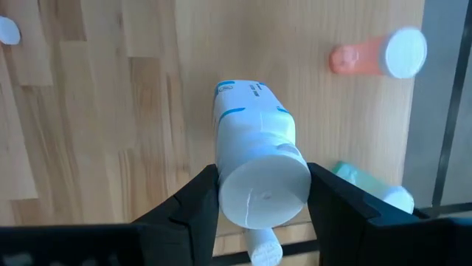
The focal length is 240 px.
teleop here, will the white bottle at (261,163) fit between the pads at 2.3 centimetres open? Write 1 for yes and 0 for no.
0
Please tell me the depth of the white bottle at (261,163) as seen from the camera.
9.0 centimetres
